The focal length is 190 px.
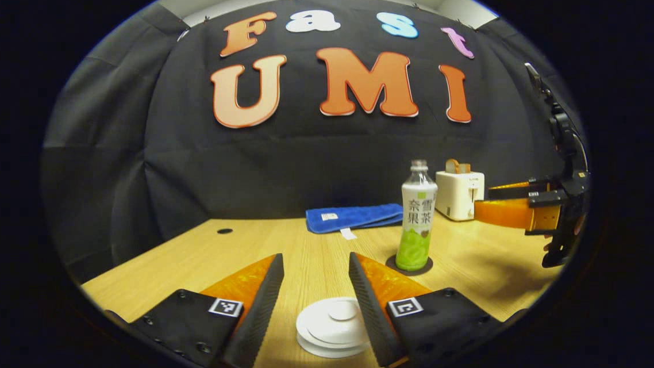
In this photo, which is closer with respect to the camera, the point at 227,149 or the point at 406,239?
the point at 406,239

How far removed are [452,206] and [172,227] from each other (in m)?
1.058

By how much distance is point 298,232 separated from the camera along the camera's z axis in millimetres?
557

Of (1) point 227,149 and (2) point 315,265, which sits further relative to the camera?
(1) point 227,149

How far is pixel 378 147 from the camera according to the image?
0.613 metres

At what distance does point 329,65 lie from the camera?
20.95 inches

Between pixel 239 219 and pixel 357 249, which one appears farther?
pixel 239 219

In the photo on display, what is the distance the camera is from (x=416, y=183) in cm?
25.9

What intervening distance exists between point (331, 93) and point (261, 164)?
1.224 feet

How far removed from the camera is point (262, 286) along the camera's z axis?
94 millimetres

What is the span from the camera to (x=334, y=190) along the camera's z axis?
2.141 feet

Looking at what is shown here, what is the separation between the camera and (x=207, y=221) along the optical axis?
0.633m

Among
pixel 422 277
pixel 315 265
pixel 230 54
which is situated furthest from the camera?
pixel 230 54

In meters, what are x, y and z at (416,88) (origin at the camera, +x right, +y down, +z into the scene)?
(0.338, -0.394, 0.535)

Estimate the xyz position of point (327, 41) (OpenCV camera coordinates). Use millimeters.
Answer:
(17, -626, 511)

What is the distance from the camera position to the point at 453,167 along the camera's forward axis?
50.7 centimetres

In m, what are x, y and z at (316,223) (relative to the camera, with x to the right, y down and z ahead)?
(-0.032, 0.148, 0.586)

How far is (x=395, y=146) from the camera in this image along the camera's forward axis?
0.603 metres

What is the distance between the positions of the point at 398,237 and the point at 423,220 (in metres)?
0.230

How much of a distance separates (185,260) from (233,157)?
42.9 cm

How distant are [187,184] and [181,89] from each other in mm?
468

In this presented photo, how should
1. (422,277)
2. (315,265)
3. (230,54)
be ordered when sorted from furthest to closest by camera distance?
1. (230,54)
2. (315,265)
3. (422,277)

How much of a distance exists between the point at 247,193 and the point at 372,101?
0.588 meters
